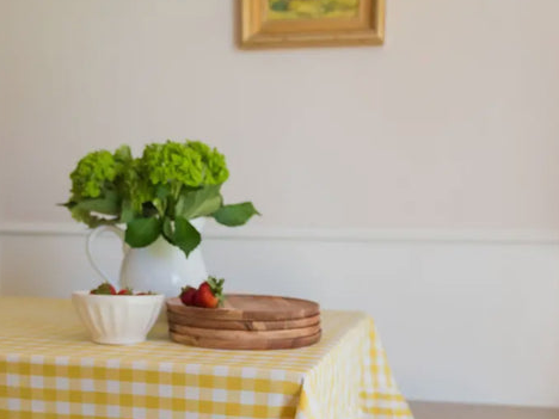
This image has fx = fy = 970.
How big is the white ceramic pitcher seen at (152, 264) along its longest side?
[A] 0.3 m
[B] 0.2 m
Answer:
[B]
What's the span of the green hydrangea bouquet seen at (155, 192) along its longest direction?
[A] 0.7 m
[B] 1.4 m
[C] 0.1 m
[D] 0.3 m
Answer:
[D]
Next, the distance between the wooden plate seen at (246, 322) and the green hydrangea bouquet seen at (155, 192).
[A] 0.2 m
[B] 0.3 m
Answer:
[B]
